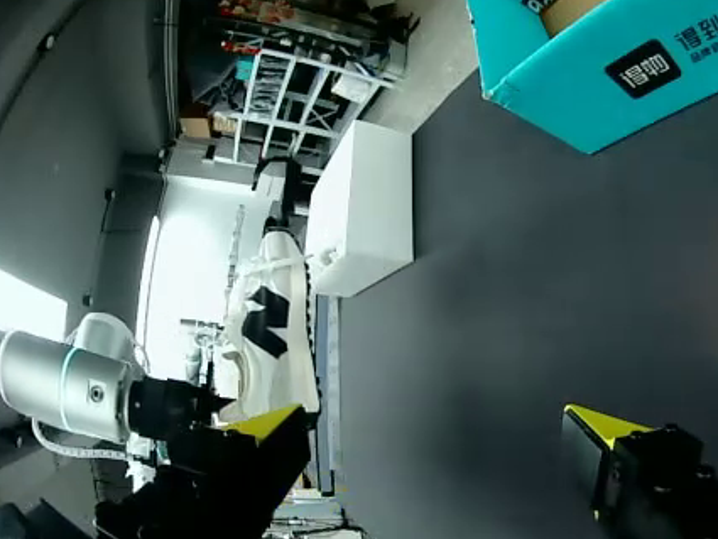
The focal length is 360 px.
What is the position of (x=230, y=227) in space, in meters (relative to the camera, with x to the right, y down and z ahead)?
(-1.873, -0.605, 4.877)

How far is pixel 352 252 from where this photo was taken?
64.0cm

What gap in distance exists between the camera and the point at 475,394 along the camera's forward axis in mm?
462

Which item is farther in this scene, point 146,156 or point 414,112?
point 146,156

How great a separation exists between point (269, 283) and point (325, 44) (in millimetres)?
3345

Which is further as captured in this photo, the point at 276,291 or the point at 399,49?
the point at 399,49

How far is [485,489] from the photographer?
407 mm

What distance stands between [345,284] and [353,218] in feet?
0.831

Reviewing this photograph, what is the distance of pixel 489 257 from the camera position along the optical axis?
1.554 feet

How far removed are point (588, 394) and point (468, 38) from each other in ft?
8.510

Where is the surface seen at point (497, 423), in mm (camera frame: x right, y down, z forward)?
(176, 205, 411)

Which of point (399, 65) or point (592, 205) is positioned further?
point (399, 65)

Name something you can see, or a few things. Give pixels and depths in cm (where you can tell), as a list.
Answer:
- shoe (274, 323): 42.4 cm
- white box (367, 203): 67.2 cm
- teal shoebox (664, 4)

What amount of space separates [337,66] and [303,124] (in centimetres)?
114.1

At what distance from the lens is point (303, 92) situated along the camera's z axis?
4.258 metres

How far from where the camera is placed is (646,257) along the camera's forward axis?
24.7 centimetres

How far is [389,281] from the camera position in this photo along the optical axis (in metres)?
0.778

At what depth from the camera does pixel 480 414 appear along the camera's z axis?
445 mm
